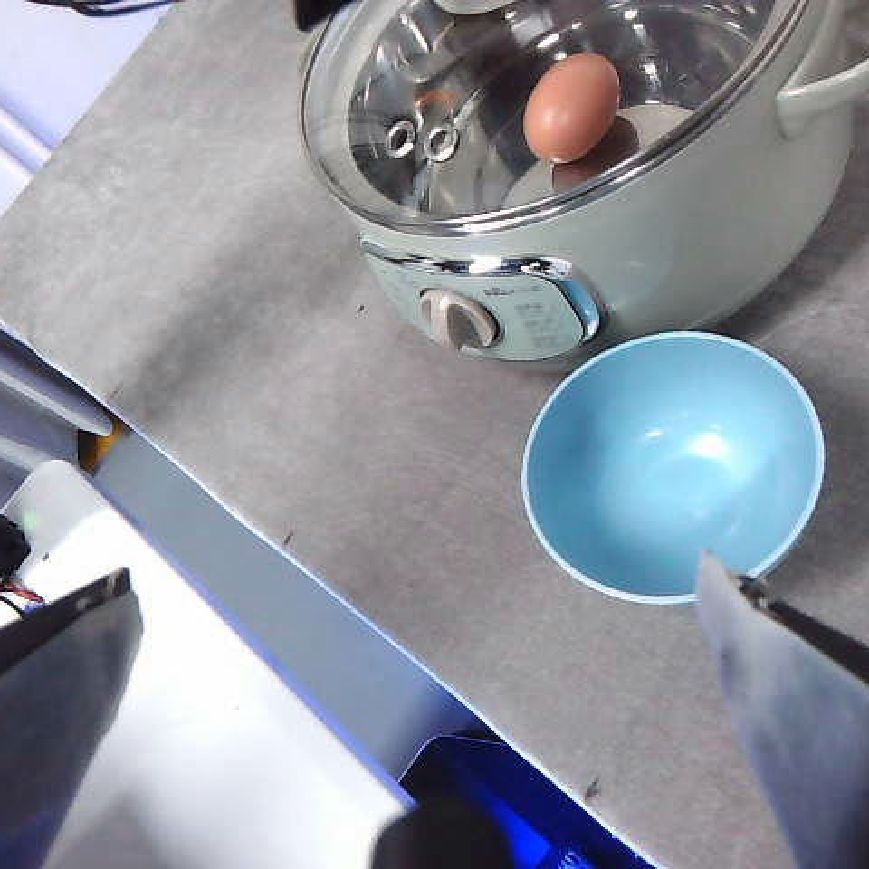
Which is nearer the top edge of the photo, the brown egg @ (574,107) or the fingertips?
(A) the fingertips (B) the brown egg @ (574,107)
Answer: B
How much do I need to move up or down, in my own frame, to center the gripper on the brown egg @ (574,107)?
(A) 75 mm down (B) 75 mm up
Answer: B
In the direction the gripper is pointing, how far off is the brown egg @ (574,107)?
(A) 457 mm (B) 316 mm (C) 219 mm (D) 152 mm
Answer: B
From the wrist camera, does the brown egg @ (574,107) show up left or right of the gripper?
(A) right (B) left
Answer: A
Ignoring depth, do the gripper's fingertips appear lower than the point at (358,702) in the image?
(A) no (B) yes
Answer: A
